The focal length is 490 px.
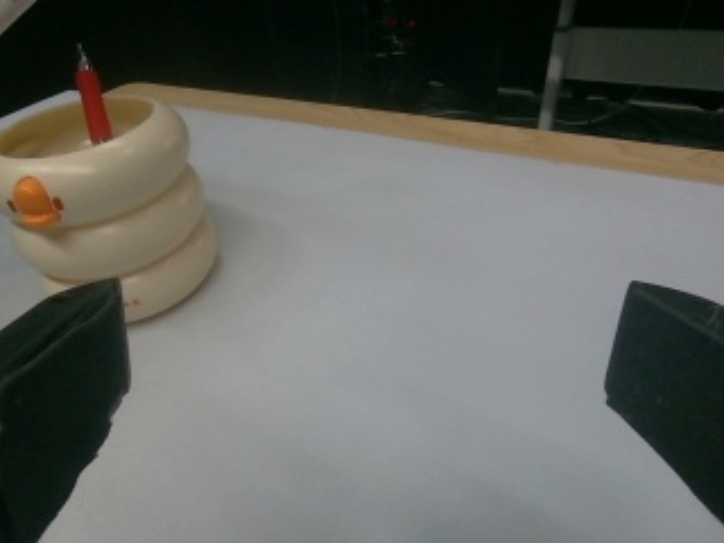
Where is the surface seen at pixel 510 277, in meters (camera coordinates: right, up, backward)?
(0.080, -0.003, -0.278)

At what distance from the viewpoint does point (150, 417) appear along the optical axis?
0.702 ft

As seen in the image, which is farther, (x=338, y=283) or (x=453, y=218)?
(x=453, y=218)

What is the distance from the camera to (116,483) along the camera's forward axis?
190 millimetres

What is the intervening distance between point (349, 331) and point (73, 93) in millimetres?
570

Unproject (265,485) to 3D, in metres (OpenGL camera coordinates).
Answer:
(-0.038, -0.084, -0.189)

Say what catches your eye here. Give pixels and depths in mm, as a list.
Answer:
- red pen [91, 105]: 252 mm

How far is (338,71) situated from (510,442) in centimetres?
150.2

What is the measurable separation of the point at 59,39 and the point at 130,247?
93.1 centimetres

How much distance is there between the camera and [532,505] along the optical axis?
0.596ft

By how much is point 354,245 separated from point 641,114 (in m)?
1.907

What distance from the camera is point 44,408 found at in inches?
2.33

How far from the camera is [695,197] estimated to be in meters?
0.328

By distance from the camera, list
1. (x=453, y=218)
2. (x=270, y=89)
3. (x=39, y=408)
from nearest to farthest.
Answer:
(x=39, y=408) → (x=453, y=218) → (x=270, y=89)

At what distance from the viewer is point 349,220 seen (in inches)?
12.98

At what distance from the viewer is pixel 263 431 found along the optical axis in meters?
0.207

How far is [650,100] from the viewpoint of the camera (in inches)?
72.59

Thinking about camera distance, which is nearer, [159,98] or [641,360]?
[641,360]
